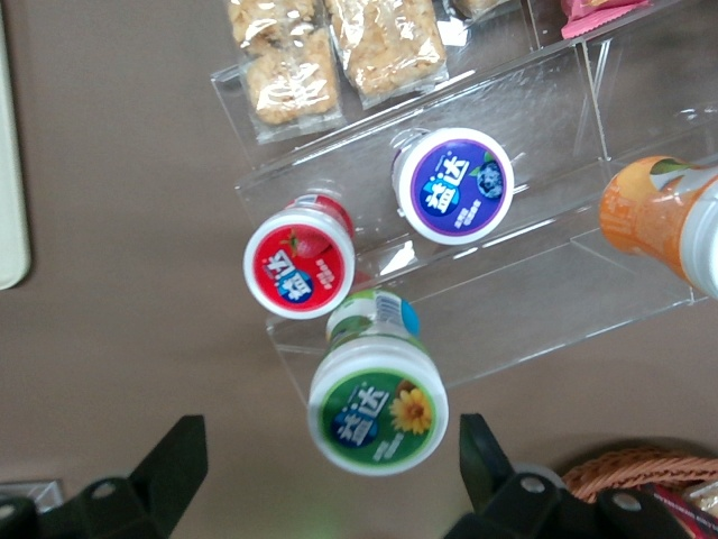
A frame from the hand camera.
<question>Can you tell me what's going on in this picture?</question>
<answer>A robot gripper's black fingers point toward small white-capped containers with colorful labels, set on and around a clear plastic tiered tray that also holds wrapped snacks.</answer>
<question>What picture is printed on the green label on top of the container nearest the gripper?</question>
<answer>It shows a yellow flower next to white lettering.</answer>
<question>the surface at (x=110, y=456) vs the surface at (x=104, y=151), which is further away</question>
<answer>The surface at (x=110, y=456), it's more distant.</answer>
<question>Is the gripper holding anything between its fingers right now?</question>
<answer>No, it's empty.</answer>
<question>From the camera, how far is the lid @ (x=378, y=405)?</question>
<answer>Roughly 0.164 m.</answer>
